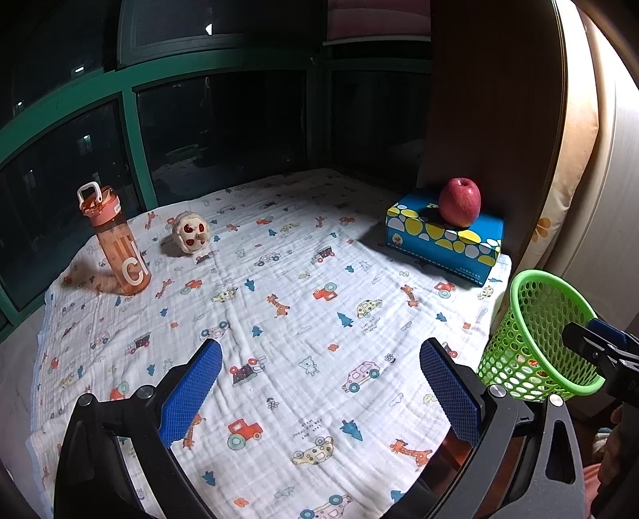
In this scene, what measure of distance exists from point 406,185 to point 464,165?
27.8 cm

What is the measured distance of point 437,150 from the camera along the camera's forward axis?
456 millimetres

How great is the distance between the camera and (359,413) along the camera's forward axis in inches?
9.47

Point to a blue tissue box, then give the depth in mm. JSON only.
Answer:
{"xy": [443, 237], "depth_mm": 381}

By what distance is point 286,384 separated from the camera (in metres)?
0.275

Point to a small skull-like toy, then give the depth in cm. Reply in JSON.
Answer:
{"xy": [190, 237], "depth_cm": 44.9}

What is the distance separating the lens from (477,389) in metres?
0.067

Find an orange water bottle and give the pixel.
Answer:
[116, 243]

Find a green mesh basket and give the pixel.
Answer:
(535, 339)

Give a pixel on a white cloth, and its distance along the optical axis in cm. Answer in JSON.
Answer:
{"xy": [279, 303], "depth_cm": 37.9}

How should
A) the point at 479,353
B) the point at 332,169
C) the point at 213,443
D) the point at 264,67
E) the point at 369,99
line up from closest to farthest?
1. the point at 213,443
2. the point at 479,353
3. the point at 264,67
4. the point at 369,99
5. the point at 332,169

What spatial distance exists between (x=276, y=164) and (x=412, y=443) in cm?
83.8

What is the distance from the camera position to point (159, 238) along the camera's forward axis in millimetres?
538

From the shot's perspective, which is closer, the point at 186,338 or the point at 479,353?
the point at 479,353

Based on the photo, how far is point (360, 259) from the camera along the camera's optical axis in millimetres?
457

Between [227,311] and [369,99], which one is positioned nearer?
[227,311]

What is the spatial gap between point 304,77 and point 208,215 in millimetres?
573

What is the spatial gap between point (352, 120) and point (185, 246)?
660 mm

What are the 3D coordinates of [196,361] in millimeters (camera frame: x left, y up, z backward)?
(51, -38, -89)

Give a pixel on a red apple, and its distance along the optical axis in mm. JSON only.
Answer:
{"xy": [459, 201], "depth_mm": 346}

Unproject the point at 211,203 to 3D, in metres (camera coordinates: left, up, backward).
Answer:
(0.310, 0.197, -0.641)

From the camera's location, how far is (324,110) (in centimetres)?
75.4

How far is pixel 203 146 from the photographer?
578 millimetres
